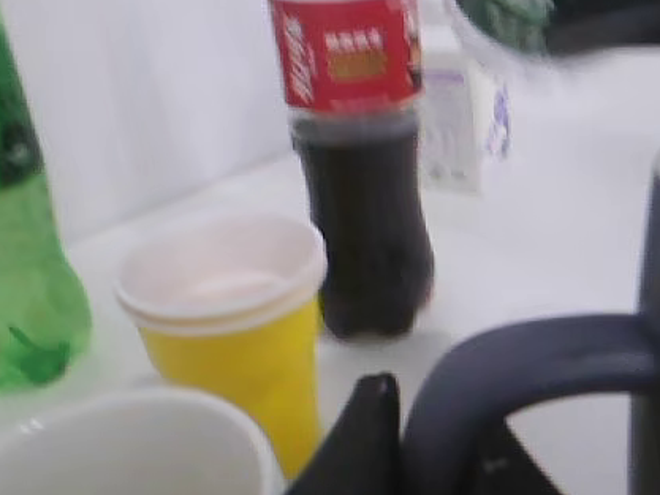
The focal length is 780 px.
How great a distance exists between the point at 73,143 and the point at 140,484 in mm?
306

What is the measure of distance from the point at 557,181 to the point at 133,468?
35.6cm

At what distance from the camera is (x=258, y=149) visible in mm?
572

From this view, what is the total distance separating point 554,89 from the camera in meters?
0.646

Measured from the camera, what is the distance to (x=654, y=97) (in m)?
0.607

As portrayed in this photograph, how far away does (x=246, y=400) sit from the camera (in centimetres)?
27.0

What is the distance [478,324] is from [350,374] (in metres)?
0.067

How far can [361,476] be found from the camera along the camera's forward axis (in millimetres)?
88

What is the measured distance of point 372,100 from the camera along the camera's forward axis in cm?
30.7

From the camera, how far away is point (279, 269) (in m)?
0.303

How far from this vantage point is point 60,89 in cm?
46.1

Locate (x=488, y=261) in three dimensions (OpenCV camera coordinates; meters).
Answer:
(0.085, 0.008, 0.414)

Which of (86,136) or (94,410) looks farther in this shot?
(86,136)

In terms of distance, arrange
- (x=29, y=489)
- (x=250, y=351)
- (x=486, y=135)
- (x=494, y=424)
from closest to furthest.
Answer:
(x=494, y=424), (x=29, y=489), (x=250, y=351), (x=486, y=135)

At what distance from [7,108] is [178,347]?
0.428 feet

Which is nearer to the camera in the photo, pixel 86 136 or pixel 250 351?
pixel 250 351

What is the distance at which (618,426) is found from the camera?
11.66 inches

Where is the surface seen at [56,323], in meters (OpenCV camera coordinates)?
(-0.121, 0.034, 0.364)

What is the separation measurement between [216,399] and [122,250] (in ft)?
0.936

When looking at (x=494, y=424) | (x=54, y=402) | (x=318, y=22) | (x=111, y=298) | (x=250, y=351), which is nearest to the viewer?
(x=494, y=424)

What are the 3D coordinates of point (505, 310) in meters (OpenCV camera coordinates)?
(0.085, 0.031, 0.373)

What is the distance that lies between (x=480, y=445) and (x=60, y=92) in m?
0.422

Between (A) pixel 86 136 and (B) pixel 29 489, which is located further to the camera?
(A) pixel 86 136
